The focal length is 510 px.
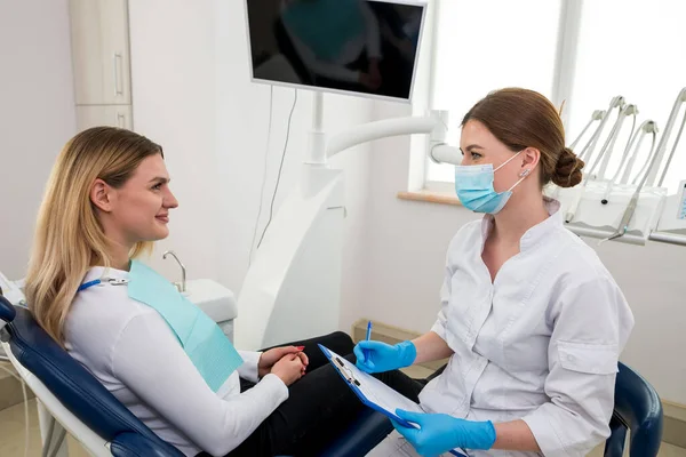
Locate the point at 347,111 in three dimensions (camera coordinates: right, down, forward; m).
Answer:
(0.02, -0.59, 2.58)

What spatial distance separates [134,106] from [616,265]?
2.20m

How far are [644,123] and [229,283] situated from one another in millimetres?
1598

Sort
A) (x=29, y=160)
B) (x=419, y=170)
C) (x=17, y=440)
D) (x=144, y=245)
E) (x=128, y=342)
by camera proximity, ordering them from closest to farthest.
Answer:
(x=128, y=342) < (x=144, y=245) < (x=17, y=440) < (x=29, y=160) < (x=419, y=170)

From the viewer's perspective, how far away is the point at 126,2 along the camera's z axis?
2107 millimetres

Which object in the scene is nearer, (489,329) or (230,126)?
(489,329)

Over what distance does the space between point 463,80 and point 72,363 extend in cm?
236

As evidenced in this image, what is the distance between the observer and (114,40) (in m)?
2.17

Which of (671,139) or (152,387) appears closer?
(152,387)

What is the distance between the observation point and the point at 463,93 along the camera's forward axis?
8.84ft

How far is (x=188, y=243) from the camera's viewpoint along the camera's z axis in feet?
7.09

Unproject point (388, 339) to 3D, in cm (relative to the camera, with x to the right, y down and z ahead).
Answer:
(25, 62, 283)

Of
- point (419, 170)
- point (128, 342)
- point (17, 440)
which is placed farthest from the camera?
point (419, 170)

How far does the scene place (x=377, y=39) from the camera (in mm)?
1521

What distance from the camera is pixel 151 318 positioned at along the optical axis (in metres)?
0.93

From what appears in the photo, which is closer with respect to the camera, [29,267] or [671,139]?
[29,267]

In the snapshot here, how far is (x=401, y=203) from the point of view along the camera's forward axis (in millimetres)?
2732

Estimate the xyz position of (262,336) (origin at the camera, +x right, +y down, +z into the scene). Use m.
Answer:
(-0.27, 0.36, 1.68)

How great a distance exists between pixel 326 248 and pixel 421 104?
1.31 metres

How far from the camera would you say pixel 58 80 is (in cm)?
233

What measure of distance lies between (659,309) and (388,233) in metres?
1.32

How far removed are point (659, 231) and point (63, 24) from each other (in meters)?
2.50

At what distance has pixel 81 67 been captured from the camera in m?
2.34
